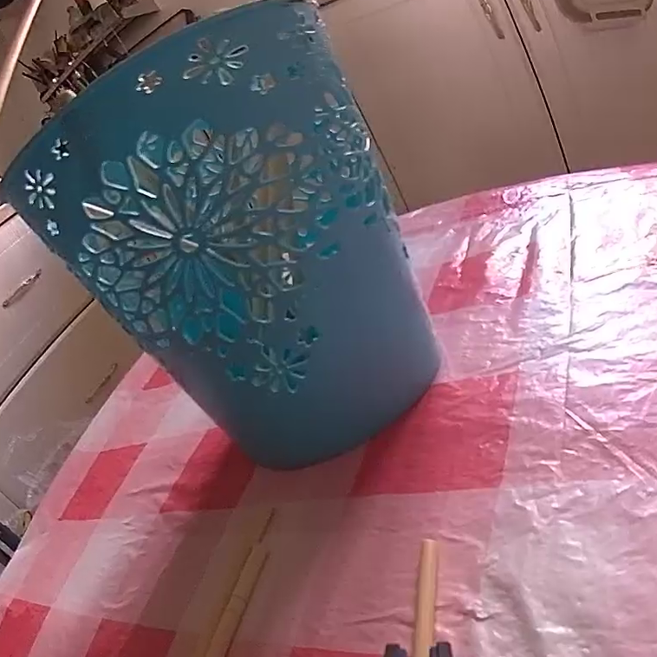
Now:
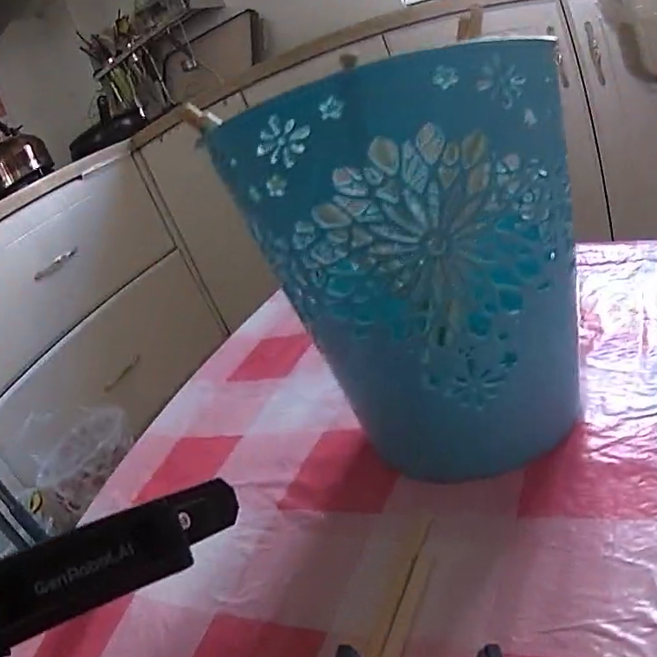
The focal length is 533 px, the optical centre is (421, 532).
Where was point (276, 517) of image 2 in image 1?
[157, 520]
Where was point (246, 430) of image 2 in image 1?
[150, 437]
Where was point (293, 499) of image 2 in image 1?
[172, 501]
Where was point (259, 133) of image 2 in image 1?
[24, 186]
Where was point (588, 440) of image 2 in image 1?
[437, 403]
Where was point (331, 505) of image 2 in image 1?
[200, 504]
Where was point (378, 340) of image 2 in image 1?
[176, 344]
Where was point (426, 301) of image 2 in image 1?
[199, 298]
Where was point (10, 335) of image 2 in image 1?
out of view
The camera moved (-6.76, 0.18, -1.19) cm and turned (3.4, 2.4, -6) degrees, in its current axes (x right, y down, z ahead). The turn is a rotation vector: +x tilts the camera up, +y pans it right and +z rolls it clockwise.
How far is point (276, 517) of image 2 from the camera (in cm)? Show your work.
Same point in image 1: (157, 520)
Lens distortion: too large to triangulate
Depth by eye ≈ 23.5 cm
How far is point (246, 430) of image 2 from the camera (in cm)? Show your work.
Same point in image 1: (150, 437)
Lens distortion: too large to triangulate
Depth by eye ≈ 29.5 cm
